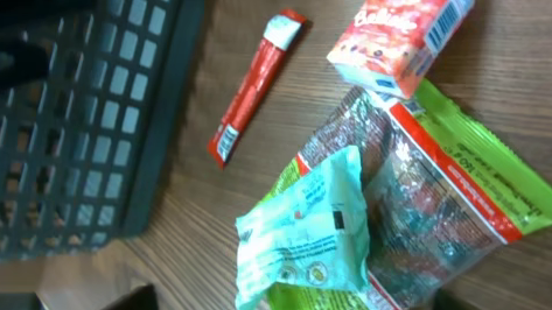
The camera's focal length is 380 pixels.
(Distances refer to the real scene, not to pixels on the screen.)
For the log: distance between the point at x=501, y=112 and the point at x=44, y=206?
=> 38.0 centimetres.
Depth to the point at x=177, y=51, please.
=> 43.2 centimetres.
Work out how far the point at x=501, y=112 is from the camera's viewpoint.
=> 19.7 centimetres.
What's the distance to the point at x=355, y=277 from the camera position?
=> 18.3 centimetres.
